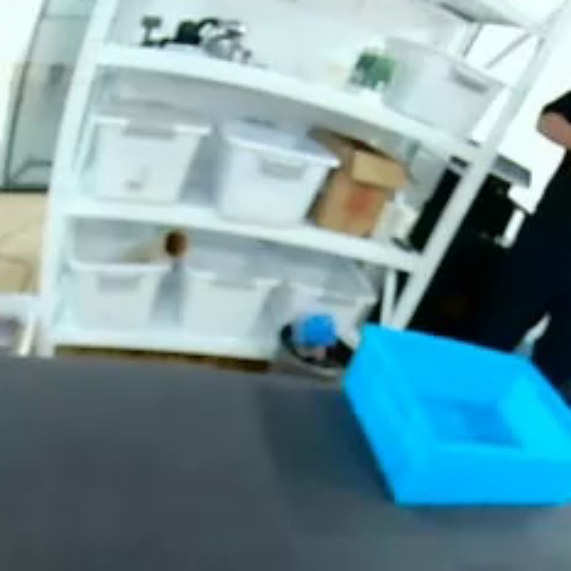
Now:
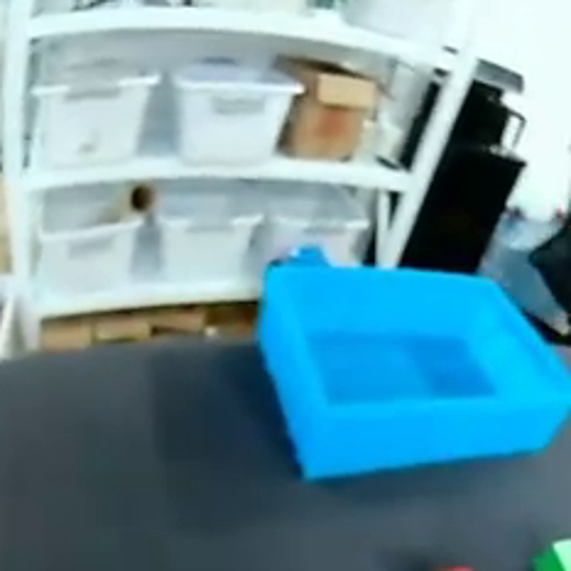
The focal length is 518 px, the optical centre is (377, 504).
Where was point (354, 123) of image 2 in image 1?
[377, 202]
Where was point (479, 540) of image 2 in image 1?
[530, 564]
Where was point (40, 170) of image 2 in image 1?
[84, 197]
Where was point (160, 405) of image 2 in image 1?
[264, 424]
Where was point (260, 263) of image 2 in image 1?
[273, 325]
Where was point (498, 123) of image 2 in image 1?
[504, 215]
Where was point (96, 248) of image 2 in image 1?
[123, 285]
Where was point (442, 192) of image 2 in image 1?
[447, 276]
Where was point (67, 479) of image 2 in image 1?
[186, 471]
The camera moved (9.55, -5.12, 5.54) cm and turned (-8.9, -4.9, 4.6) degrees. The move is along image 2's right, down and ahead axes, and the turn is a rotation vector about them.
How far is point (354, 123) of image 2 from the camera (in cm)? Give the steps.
Same point in image 1: (377, 202)
Lens distortion: too large to triangulate
Depth ~ 109.5 cm
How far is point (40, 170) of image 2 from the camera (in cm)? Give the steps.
Same point in image 1: (84, 197)
Lens distortion: too large to triangulate
Depth ~ 85.4 cm
